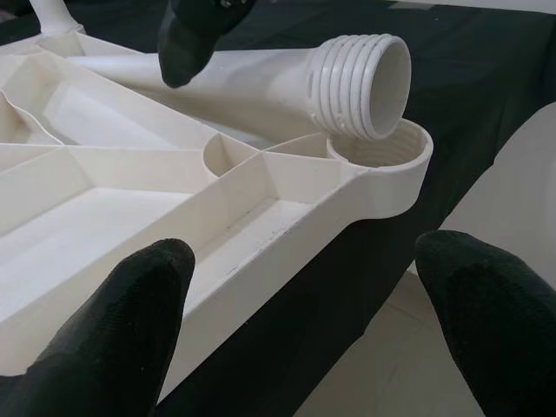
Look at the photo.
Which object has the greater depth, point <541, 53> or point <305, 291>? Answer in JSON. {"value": "point <541, 53>"}
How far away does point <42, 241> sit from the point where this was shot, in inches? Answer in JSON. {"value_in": 7.8}
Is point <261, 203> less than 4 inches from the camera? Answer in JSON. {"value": false}
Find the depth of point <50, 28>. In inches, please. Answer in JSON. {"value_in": 16.7}
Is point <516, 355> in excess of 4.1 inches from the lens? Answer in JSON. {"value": false}
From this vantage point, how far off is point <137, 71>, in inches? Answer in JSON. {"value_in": 10.7}
